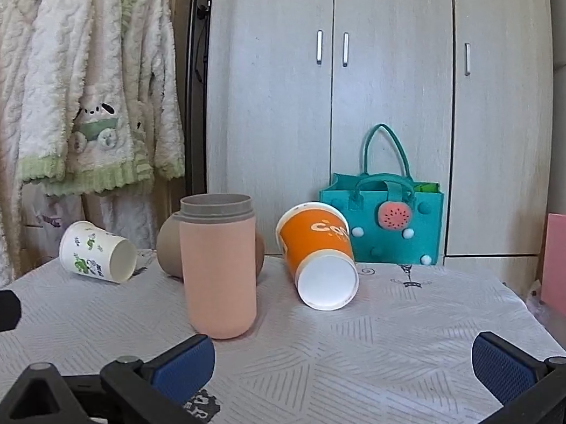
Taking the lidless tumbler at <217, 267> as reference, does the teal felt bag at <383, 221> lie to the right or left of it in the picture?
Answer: right
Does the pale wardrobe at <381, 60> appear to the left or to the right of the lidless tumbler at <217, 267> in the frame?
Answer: right
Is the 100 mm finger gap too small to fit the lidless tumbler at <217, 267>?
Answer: Nope.
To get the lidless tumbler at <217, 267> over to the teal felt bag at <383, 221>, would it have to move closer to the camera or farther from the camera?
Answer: farther
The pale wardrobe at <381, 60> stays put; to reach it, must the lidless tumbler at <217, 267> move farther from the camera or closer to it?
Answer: farther
